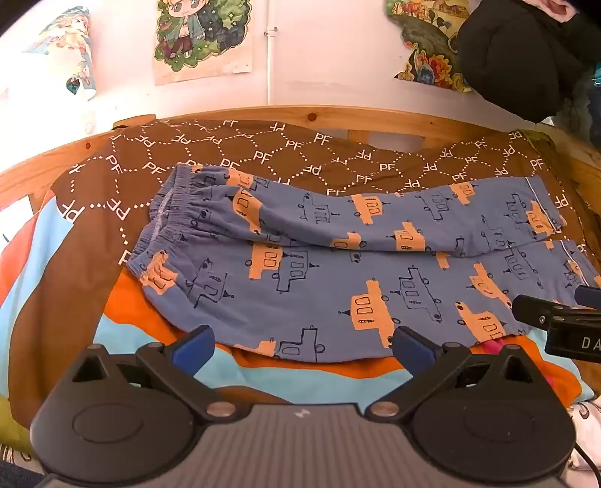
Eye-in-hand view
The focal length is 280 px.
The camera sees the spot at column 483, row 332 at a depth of 0.247 meters.
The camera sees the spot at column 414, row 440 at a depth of 0.047 meters.
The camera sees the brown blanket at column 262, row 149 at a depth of 0.515 meters.
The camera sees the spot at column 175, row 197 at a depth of 0.330 meters.
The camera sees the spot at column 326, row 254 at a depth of 0.366 meters.
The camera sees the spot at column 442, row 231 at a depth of 0.368 meters.
